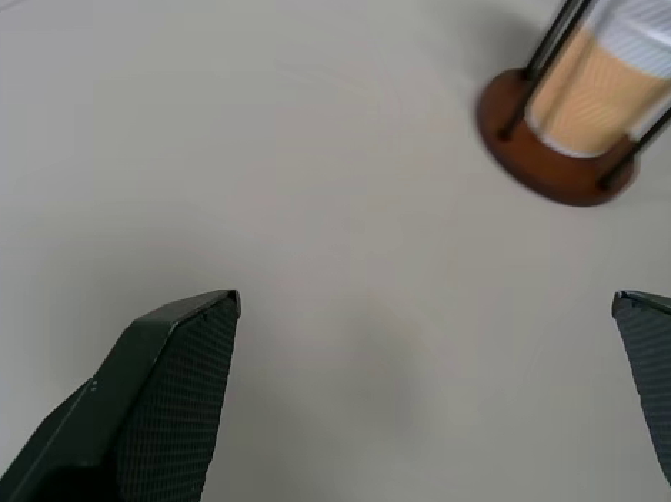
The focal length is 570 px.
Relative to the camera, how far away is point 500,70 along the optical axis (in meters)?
0.37

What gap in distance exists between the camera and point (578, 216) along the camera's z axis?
316 mm

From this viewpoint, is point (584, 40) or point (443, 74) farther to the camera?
point (443, 74)

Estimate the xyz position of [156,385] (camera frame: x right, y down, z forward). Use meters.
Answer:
(-0.021, 0.016, 0.068)

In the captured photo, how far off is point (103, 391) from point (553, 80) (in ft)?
0.98

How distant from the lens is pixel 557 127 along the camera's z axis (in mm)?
315

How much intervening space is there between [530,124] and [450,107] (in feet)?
0.16

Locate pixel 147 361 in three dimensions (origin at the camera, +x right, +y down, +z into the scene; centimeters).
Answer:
(-2.3, 1.4, 7.0)

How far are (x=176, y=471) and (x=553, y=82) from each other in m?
0.29

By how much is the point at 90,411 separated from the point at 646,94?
0.997ft

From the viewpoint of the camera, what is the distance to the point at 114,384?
67 mm

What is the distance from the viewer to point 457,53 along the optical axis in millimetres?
367

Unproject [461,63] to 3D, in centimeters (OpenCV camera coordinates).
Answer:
(8.2, -12.2, 36.3)

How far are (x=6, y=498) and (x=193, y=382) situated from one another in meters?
0.03

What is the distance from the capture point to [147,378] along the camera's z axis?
67 millimetres

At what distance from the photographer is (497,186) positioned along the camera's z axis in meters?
0.32

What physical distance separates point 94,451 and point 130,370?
1.2 cm

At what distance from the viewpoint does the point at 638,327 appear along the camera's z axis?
0.09 meters

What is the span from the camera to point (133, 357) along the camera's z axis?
71mm
